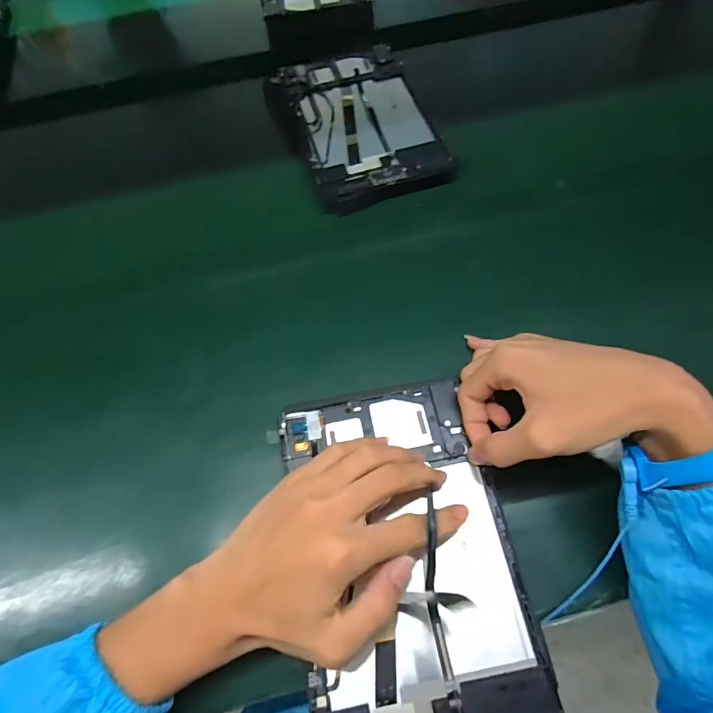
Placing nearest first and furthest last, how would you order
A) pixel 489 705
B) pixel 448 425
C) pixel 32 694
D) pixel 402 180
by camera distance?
pixel 32 694 → pixel 489 705 → pixel 448 425 → pixel 402 180

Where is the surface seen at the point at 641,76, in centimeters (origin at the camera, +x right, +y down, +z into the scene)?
(69.9, -68.7, 107.4)

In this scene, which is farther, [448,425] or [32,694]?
[448,425]

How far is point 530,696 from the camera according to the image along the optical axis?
267mm

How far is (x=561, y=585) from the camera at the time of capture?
311 millimetres

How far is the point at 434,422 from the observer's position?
344 mm

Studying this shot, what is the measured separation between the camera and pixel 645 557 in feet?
0.909

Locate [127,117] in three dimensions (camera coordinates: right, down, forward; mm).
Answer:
(-355, -371, 678)

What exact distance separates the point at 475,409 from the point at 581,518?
114mm

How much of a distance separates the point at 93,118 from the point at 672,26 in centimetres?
123.7

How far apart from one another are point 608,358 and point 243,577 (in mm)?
257

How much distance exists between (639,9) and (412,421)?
1.222m

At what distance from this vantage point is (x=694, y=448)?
251 mm

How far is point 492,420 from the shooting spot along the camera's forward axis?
0.329 m

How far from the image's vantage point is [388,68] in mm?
549

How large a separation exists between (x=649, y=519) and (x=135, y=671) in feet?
1.052

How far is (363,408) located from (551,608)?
0.191 metres

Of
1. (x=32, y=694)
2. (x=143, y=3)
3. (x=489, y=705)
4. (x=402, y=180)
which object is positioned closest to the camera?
(x=32, y=694)

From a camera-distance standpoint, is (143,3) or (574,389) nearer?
(574,389)

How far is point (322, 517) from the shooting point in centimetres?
25.4

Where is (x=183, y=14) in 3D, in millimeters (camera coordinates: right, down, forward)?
(-436, -864, 1104)

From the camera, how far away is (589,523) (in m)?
0.326
